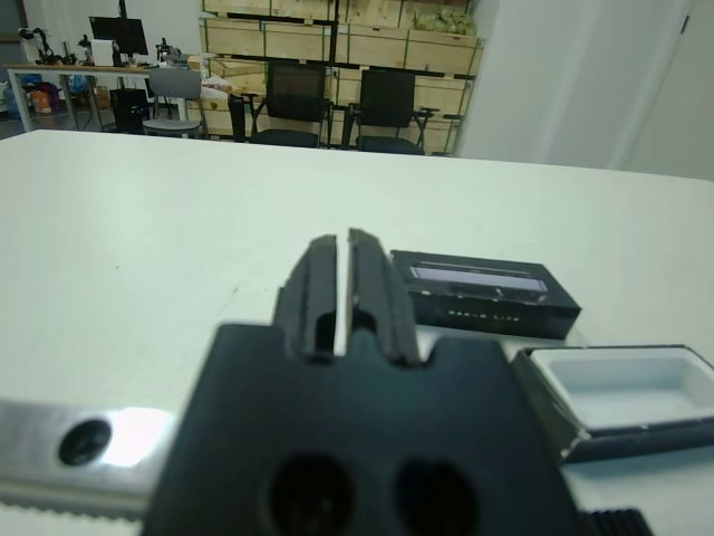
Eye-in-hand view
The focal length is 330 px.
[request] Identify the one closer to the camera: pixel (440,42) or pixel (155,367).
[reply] Pixel (155,367)
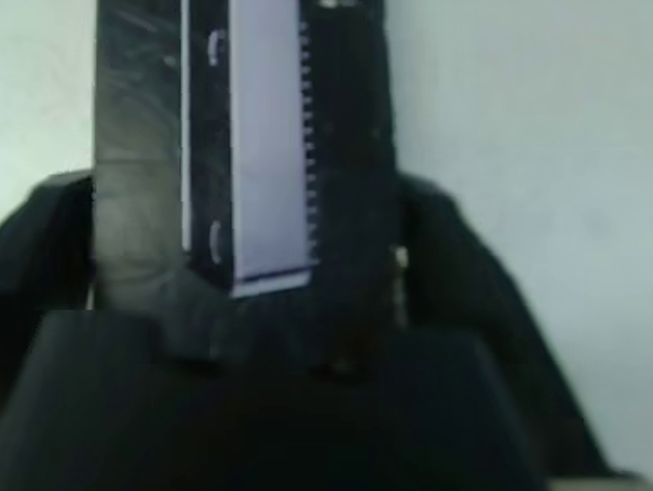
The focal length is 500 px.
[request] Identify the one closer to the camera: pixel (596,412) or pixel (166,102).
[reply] Pixel (166,102)
